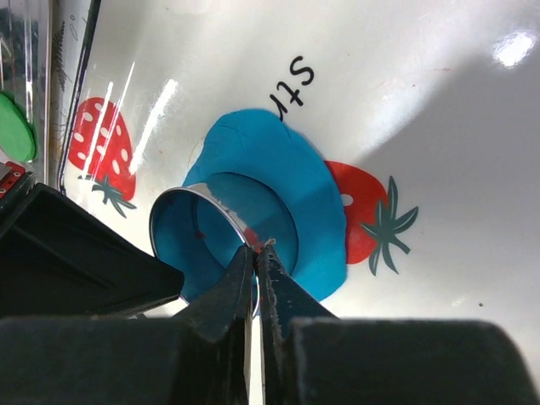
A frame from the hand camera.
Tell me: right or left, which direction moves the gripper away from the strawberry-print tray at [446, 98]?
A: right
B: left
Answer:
B: left
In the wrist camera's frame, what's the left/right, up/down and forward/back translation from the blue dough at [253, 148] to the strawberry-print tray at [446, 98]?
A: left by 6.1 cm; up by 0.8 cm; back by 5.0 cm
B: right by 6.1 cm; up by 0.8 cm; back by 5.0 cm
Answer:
B: right by 6.1 cm; up by 0.8 cm; back by 5.0 cm
